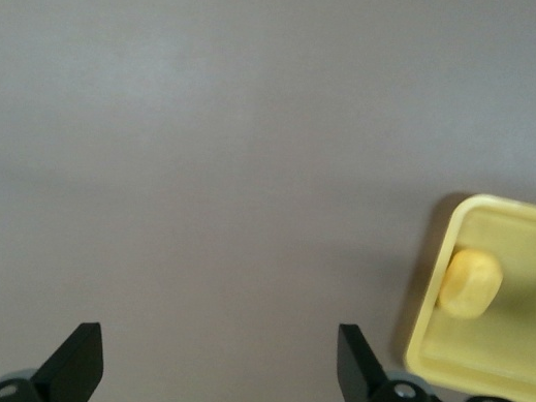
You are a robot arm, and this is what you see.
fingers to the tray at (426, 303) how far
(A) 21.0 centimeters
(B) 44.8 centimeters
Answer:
(B)
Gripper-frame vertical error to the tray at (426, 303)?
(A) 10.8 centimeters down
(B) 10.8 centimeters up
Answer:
(A)
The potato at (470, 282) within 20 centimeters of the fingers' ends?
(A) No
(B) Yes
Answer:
(A)
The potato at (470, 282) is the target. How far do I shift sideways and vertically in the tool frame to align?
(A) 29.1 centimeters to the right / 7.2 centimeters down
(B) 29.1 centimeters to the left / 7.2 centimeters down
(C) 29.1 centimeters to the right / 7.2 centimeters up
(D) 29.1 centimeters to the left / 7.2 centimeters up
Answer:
(A)
